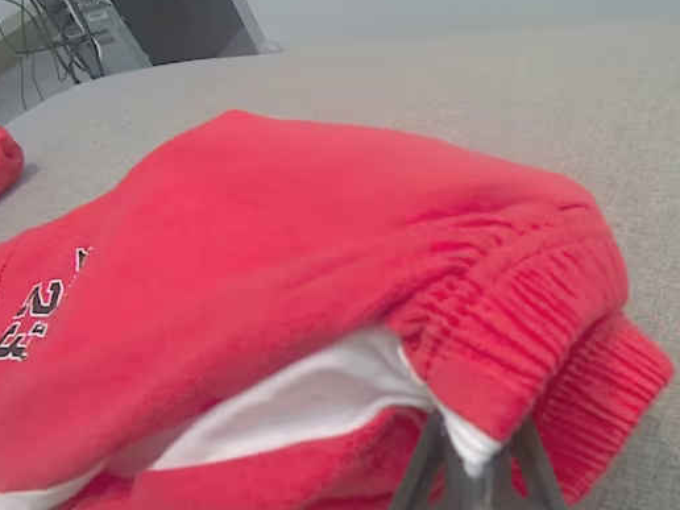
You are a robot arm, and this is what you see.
Figure out whether the spot at (382, 36) or the garment at (258, 298) is nearer the camera.
=> The garment at (258, 298).
I want to know how far the spot at (293, 399) is from the camera.
=> 4 in.
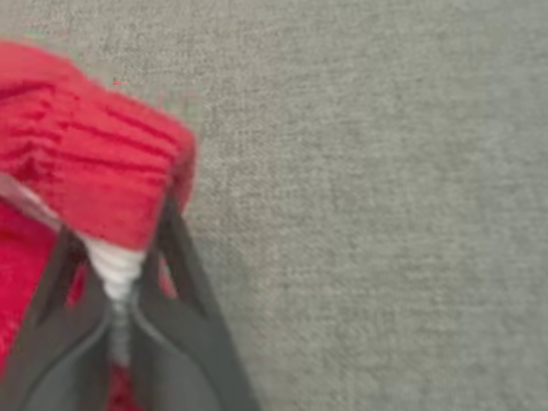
Figure out whether the spot at (349, 353) or the spot at (154, 65) is nearer the camera.
=> The spot at (349, 353).
I want to know how far the spot at (257, 109) is from the camera.
=> 5 in.
